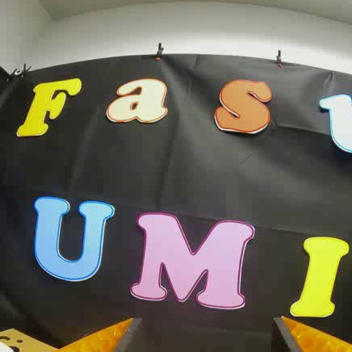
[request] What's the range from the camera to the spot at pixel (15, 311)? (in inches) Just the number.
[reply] 31.9
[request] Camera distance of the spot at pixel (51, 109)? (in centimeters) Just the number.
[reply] 98.2
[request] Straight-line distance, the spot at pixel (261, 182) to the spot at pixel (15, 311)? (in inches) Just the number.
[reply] 43.7
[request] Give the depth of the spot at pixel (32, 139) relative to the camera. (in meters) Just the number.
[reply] 0.959
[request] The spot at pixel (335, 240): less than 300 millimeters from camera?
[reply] no
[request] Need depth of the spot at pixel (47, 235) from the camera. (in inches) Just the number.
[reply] 33.1
